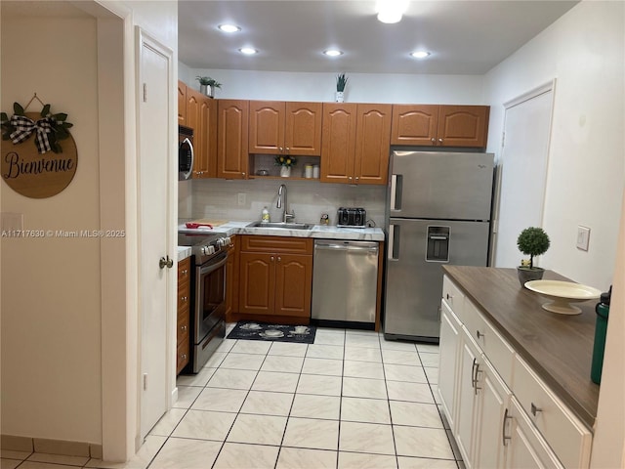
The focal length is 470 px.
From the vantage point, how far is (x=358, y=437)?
101 inches

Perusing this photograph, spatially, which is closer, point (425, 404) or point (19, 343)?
point (19, 343)

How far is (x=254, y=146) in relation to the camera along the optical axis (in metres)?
4.51

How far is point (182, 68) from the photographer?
4.62m

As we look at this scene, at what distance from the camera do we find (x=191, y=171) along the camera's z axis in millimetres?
3654

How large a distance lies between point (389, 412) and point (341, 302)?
157cm

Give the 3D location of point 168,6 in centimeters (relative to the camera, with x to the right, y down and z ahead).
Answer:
(-76, -120, 245)

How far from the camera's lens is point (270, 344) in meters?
3.92

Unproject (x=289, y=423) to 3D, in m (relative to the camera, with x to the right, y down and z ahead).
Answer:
(-0.13, 1.09, 2.68)

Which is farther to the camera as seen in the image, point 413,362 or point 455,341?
point 413,362

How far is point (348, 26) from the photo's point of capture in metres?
3.22

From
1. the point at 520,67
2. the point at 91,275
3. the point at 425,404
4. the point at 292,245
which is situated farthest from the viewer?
the point at 292,245

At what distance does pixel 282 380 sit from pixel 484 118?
9.67 ft

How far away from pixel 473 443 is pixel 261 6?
270cm

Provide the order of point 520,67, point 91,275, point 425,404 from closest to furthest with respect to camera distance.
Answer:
point 91,275 → point 425,404 → point 520,67

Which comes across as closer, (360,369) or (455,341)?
(455,341)

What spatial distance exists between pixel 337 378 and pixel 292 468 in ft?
3.52

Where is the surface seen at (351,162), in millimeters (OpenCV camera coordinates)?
(368, -684, 4441)

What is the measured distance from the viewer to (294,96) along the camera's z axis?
188 inches

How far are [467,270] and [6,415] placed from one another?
2568 mm

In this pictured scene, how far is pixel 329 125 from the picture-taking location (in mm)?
4418

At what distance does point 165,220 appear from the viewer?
257 centimetres

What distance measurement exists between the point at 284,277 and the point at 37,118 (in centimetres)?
262
